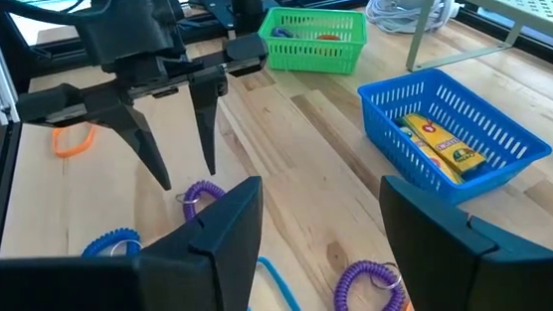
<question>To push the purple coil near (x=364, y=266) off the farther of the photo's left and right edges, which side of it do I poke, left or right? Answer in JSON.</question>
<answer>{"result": "right"}</answer>
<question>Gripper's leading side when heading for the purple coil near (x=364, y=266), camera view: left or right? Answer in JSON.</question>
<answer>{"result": "right"}</answer>
